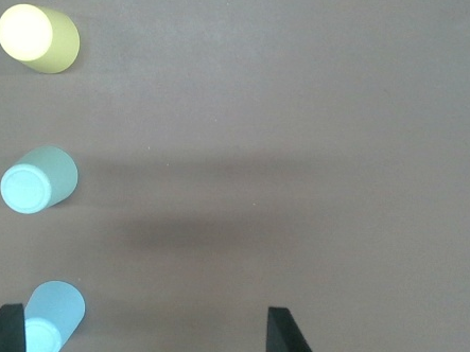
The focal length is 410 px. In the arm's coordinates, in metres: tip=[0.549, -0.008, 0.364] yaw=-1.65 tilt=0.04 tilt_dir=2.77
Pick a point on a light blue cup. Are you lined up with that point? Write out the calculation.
Light blue cup: at (50, 320)
Where the gripper would land: (169, 170)
Error right in the picture ≈ -0.141 m
Error up in the picture ≈ -0.166 m
Picture right, in the arm's axes = (cos(yaw), sin(yaw)) = (cos(-1.65), sin(-1.65)) = (-0.079, -0.997)
Picture up, in the arm's axes = (-sin(yaw), cos(yaw)) = (0.997, -0.079)
Move = error right × picture right + error up × picture up = -0.141 × (-0.079, -0.997) + (-0.166) × (0.997, -0.079) = (-0.154, 0.154) m
New position = tip + move = (0.549, -0.008) + (-0.154, 0.154) = (0.395, 0.146) m
Distance to move = √((-0.154)² + 0.154²) = 0.218 m
Lined up (within 0.02 m)? 0.218 ≥ 0.02, so no
